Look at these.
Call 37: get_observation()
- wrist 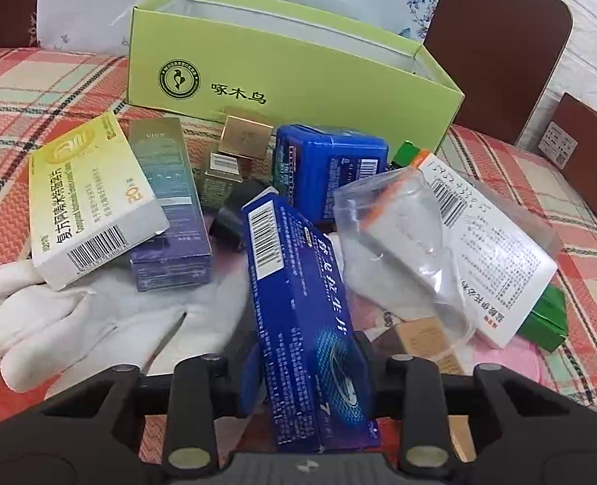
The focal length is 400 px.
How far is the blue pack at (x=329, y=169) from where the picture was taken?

It's 0.229 meters away.

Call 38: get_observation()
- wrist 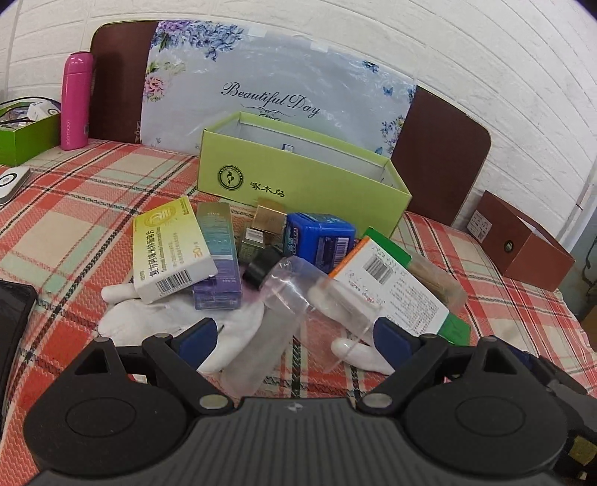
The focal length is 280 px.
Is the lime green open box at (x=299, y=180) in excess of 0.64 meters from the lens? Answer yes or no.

no

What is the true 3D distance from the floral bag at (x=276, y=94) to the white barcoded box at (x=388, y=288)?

The distance is about 0.370 meters.

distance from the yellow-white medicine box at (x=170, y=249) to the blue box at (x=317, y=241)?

approx 0.131 meters

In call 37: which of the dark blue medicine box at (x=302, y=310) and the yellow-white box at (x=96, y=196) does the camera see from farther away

I think the yellow-white box.

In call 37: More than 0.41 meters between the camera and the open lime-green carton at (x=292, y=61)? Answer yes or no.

no

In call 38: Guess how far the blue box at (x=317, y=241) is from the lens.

That's 0.256 meters.

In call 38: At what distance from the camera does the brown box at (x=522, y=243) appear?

I'd estimate 0.395 meters.

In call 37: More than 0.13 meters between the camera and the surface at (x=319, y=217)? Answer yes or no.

yes

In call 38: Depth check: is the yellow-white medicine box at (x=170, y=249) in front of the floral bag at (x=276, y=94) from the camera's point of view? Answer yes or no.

yes

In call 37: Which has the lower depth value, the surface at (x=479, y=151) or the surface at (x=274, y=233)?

The surface at (x=274, y=233) is the nearer one.

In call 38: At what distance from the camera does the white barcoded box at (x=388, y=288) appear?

0.243 meters or so.

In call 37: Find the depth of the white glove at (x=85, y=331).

About 0.159 meters from the camera.

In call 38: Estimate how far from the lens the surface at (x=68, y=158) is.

I'd estimate 0.344 meters.

